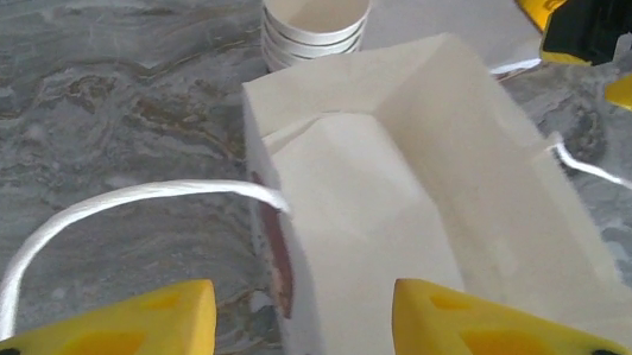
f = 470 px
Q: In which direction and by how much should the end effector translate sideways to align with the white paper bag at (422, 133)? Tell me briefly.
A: Probably 0.075 m to the right.
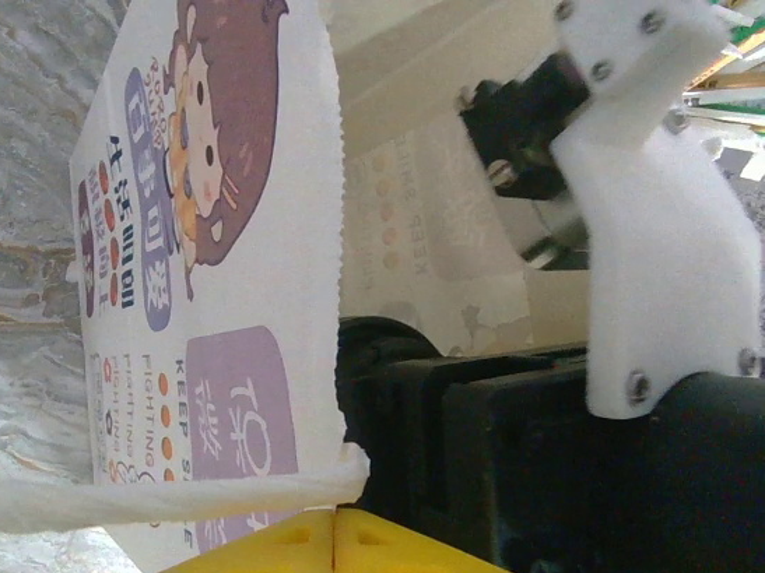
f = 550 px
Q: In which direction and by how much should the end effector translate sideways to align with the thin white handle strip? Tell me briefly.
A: Probably 0.033 m to the left.
